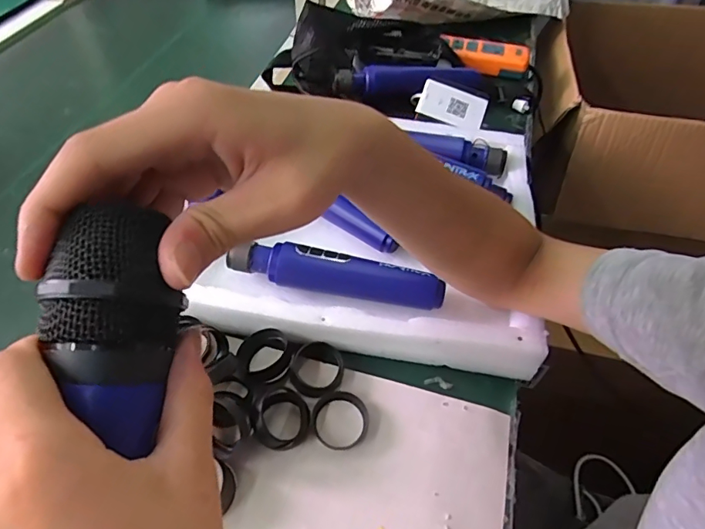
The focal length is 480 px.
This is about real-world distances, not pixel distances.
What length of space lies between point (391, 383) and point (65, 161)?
0.300 meters

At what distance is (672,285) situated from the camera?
11.14 inches

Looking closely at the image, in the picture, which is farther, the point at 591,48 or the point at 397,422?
the point at 591,48

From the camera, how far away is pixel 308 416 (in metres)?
0.374

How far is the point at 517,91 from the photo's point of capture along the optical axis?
675 millimetres

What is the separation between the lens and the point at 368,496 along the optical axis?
34.4cm

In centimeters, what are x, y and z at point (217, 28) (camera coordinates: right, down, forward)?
(-25.7, -45.1, 91.2)

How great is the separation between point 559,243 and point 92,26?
0.928 metres

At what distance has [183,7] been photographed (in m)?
0.919

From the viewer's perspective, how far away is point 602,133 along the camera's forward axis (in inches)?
27.01

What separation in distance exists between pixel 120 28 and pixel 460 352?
89.7 cm

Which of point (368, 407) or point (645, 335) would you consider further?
point (368, 407)

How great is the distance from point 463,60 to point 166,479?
0.701m

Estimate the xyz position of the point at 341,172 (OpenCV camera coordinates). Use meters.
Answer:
(-0.005, -0.039, 0.203)

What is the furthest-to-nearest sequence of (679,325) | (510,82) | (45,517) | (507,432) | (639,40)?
(639,40) > (510,82) > (507,432) > (679,325) > (45,517)

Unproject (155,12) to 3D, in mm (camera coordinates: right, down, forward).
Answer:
(-379, -484, 916)

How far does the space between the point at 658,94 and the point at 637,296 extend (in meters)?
0.915

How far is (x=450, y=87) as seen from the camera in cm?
58.1

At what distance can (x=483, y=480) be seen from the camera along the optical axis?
35.3 centimetres

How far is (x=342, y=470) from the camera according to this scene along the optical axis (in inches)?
13.97

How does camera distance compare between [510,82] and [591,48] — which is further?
[591,48]

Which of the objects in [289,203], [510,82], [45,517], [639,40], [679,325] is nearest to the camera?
[45,517]

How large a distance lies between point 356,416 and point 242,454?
0.091m
